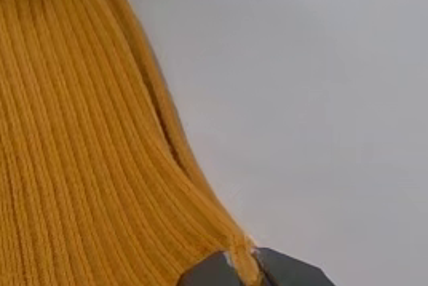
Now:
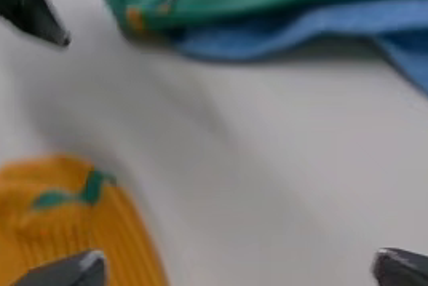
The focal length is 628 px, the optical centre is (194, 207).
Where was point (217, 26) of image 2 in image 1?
out of view
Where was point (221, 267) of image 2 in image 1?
[204, 21]
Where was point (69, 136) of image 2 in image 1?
out of view
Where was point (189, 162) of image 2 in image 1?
out of view
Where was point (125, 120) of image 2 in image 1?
out of view
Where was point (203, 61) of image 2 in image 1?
out of view
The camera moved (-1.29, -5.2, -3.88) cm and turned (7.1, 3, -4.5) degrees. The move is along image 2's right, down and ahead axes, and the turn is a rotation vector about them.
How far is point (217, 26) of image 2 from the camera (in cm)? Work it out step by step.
Match in image 1: out of view, so can't triangulate
Depth by eye ≈ 32.0 cm
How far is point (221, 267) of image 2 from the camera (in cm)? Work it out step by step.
Match in image 1: (204, 21)
Lens distortion: small
Corrected for the turn = (204, 21) rotated by (-7.1, -3, 4.5) degrees = (182, 103)
Parallax in y = 103 − 267 = -164 px
Pixels from centre = 103 − 207 = -104 px
Depth = (focal length × move down − pixels from centre × move ahead) / parallax = (628 × (-5.2) − (-104) × (-3.88)) / (-164) = (-3265.6 − 403.52) / (-164) = -3669.12 / (-164) = 22.4 cm
